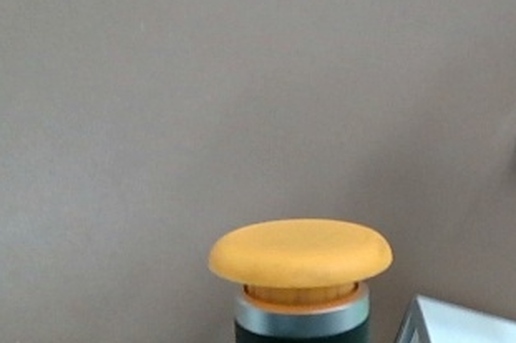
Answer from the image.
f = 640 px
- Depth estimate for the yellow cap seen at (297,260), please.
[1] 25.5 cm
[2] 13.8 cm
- [2] 13.8 cm
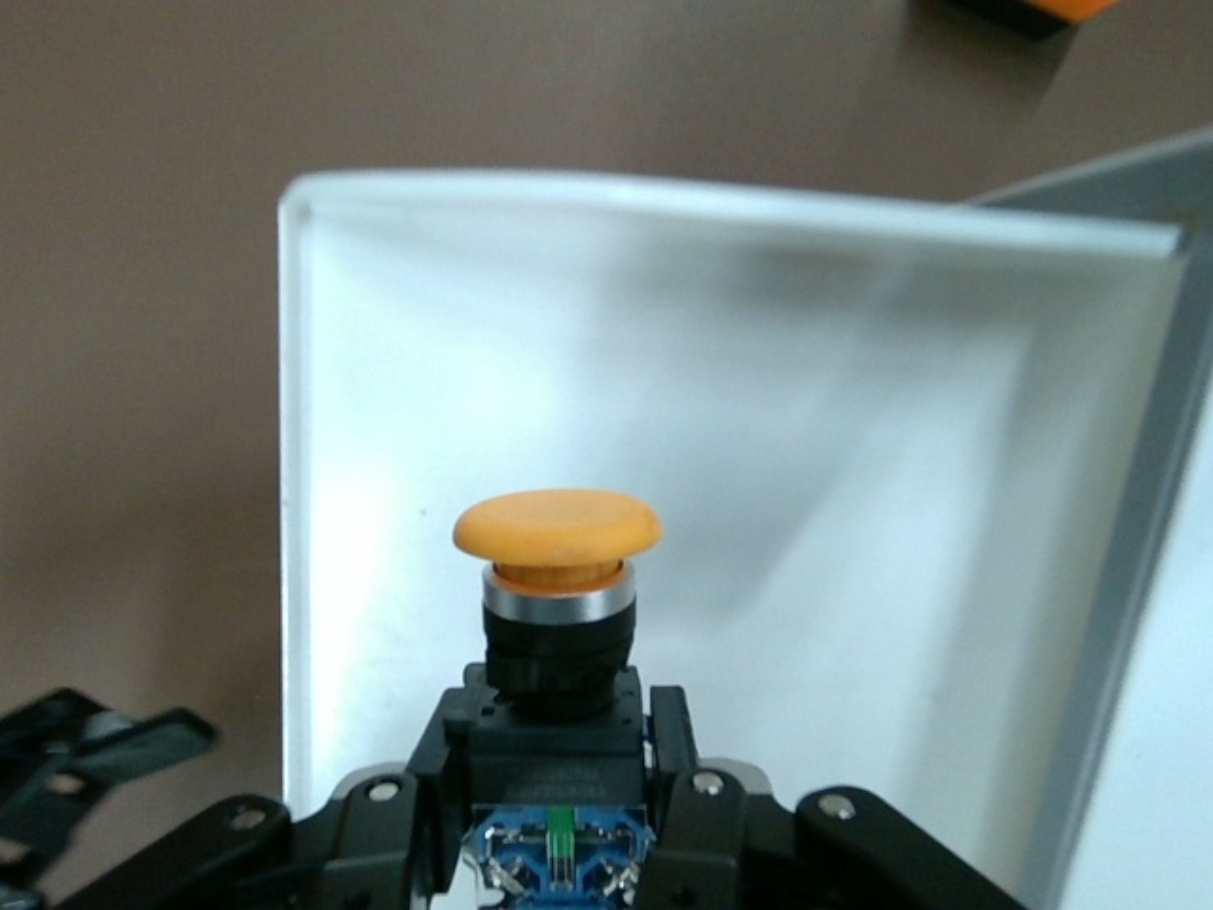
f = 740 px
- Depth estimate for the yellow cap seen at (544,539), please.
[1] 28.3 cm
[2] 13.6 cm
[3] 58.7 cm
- [2] 13.6 cm
